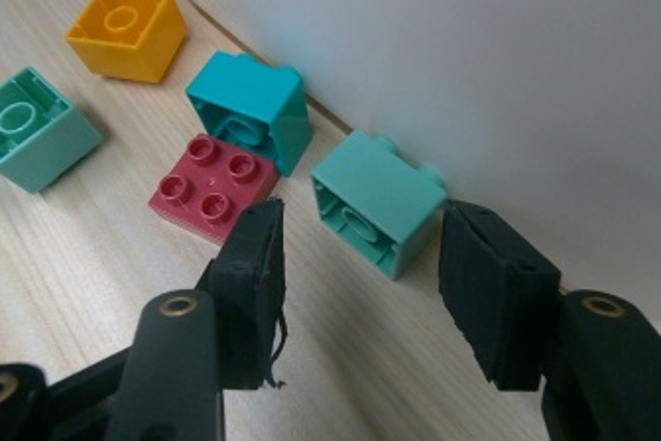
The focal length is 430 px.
**Question:** Looking at this image, is the orange brick @ (126, 28) placed to the right or the left of the mint brick @ (26, 126)? Return JSON.
**Answer:** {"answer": "right"}

**Question:** Moving the teal-green brick @ (376, 205) toward the teal brick @ (250, 107): is that a move to the left or to the right in this view? Return JSON.
**Answer:** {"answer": "left"}

**Question:** Could you check if the dark red brick @ (213, 188) is to the left or right of the mint brick @ (26, 126) in this image? Return JSON.
**Answer:** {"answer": "right"}

**Question:** To put the orange brick @ (126, 28) at the dark red brick @ (213, 188), which way in the frame must it move? Answer with up or down. Return JSON.
**Answer:** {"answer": "down"}

**Question:** On the screen, which way vertically is the teal brick @ (250, 107) from the orange brick @ (126, 28)? Up or down? Return JSON.
**Answer:** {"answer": "down"}

